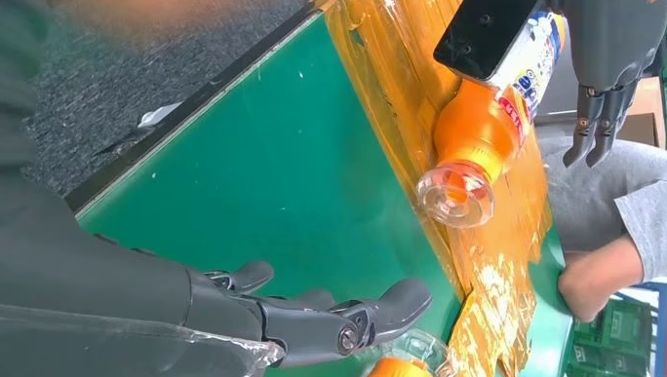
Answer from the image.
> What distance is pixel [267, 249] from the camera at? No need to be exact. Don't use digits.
ten inches
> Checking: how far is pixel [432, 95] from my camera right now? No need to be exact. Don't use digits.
sixteen inches
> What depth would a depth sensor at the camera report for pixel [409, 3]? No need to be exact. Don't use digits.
fifteen inches
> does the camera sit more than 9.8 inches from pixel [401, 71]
yes
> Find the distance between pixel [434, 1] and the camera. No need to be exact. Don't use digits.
sixteen inches
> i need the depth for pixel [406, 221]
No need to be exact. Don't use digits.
fifteen inches
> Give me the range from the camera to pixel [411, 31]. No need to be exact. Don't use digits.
fifteen inches
